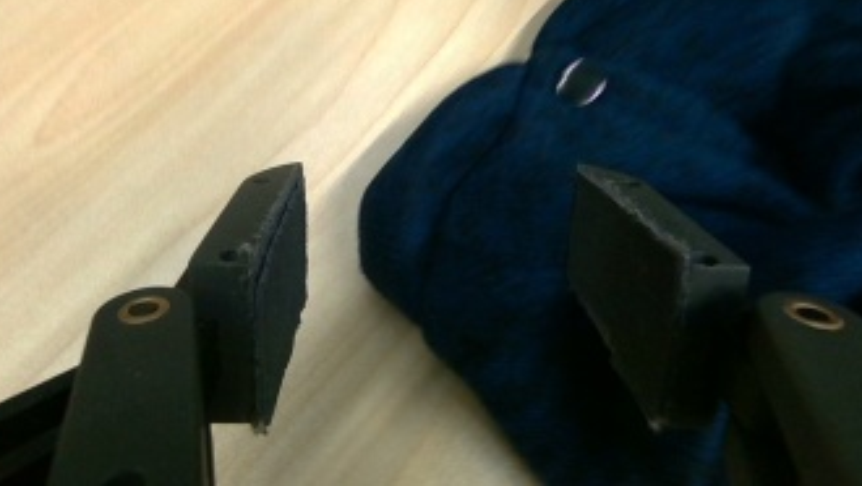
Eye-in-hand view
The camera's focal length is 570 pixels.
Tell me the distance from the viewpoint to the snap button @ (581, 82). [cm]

17.0 centimetres

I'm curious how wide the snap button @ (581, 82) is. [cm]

1.3 centimetres

